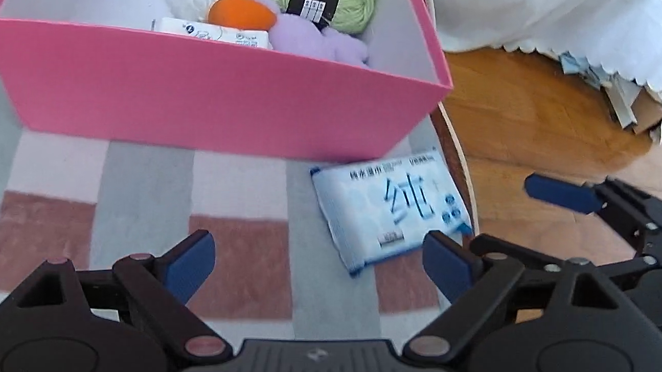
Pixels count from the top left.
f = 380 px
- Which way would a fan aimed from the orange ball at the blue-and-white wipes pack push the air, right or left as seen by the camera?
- right
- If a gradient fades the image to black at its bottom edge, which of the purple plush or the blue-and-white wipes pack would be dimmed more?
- the blue-and-white wipes pack
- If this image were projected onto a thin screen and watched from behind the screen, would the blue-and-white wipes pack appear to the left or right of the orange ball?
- left
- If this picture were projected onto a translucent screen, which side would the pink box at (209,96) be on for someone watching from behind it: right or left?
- right
